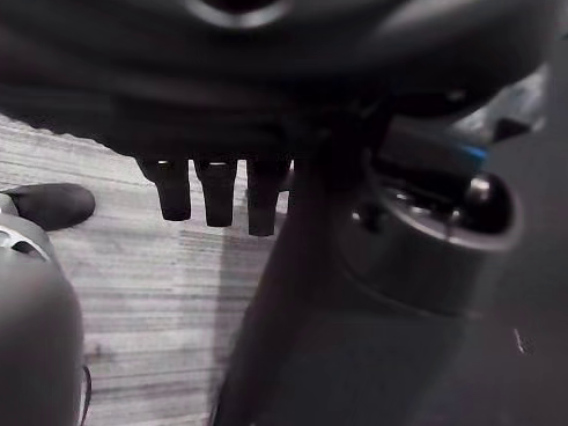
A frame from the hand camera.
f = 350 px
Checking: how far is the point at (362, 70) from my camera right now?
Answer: 53 mm, roughly.
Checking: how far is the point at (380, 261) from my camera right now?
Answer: 63 mm, roughly.
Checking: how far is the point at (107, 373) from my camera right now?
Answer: 570 mm, roughly.
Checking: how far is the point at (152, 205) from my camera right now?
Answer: 602 mm, roughly.
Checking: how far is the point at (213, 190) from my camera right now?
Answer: 146 mm, roughly.
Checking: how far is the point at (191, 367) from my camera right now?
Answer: 648 mm, roughly.
